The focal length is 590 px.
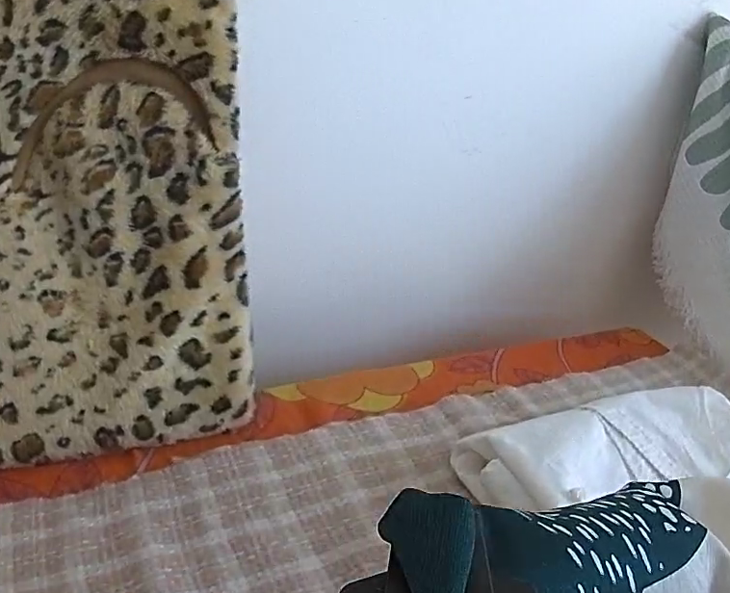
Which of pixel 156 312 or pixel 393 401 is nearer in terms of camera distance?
pixel 156 312

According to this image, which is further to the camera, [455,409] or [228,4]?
[455,409]

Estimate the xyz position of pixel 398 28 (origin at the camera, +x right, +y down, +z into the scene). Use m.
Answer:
(0.023, -0.231, 0.474)

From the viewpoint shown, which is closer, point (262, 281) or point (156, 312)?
point (156, 312)

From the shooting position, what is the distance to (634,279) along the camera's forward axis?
0.722 m

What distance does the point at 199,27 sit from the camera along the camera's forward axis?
1.154ft

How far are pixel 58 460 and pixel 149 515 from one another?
9.4 cm

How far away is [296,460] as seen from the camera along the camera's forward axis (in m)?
0.393

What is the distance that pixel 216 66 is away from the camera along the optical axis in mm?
365

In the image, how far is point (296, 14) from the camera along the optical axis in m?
0.433

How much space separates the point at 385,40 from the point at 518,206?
232mm

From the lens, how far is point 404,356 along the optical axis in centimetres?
62.2

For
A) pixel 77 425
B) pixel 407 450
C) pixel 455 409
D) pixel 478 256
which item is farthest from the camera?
pixel 478 256

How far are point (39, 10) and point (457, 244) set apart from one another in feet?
1.444

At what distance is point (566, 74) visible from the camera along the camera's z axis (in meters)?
0.560

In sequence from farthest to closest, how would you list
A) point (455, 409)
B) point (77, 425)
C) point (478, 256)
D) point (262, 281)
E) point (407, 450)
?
1. point (478, 256)
2. point (262, 281)
3. point (455, 409)
4. point (407, 450)
5. point (77, 425)

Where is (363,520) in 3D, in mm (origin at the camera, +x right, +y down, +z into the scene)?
(-3, 137, 346)

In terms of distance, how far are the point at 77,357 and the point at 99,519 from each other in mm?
110

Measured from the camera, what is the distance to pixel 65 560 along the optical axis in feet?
0.959

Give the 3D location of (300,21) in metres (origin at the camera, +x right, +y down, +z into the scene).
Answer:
(-0.055, -0.220, 0.438)

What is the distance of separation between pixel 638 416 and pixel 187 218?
0.349 m

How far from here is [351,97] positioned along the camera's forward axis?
0.487 metres

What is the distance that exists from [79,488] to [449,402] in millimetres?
288
